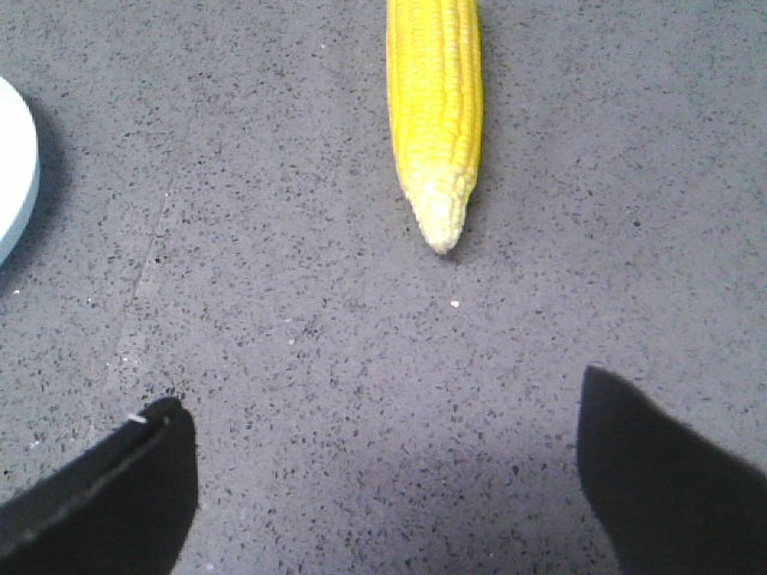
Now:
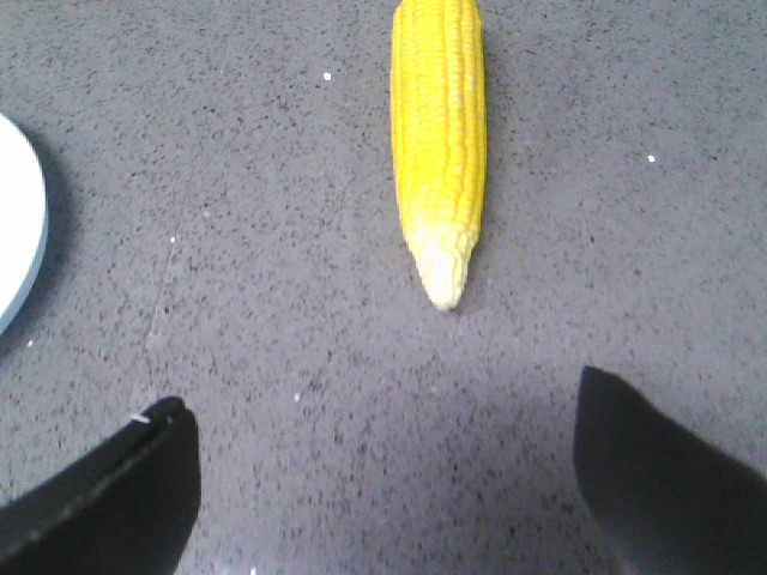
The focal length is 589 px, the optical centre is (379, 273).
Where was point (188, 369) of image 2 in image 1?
[179, 315]
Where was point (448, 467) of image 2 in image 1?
[448, 410]
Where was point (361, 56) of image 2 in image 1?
[357, 28]
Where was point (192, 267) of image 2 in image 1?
[185, 220]
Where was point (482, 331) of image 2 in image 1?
[481, 279]
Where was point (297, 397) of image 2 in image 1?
[292, 341]
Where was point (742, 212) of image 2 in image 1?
[740, 168]
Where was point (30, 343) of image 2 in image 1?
[16, 291]
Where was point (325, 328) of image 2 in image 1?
[320, 277]
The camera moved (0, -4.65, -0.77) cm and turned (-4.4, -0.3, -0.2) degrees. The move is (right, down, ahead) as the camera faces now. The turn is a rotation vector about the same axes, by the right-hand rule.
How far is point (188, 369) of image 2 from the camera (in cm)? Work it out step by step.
Same point in image 1: (179, 315)
Lens distortion: small
With the camera's turn undone = (179, 315) rotated by (4.4, 0.3, 0.2) degrees = (183, 269)
Disparity in y = 269 - 369 = -100 px
Pixels from centre = 269 - 273 = -4 px
Depth = (focal length × move down - pixels from centre × move ahead) / disparity = (589 × (-4.65) - (-4) × (-0.77)) / (-100) = (-2738.85 - 3.08) / (-100) = -2741.93 / (-100) = 27.4 cm
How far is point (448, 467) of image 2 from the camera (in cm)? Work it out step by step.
Same point in image 1: (448, 410)
Lens distortion: small
With the camera's turn undone = (448, 410) rotated by (4.4, 0.3, 0.2) degrees = (450, 363)
Disparity in y = 363 - 467 = -104 px
Pixels from centre = 363 - 273 = 90 px
Depth = (focal length × move down - pixels from centre × move ahead) / disparity = (589 × (-4.65) - 90 × (-0.77)) / (-104) = (-2738.85 - (-69.3)) / (-104) = -2669.55 / (-104) = 25.7 cm
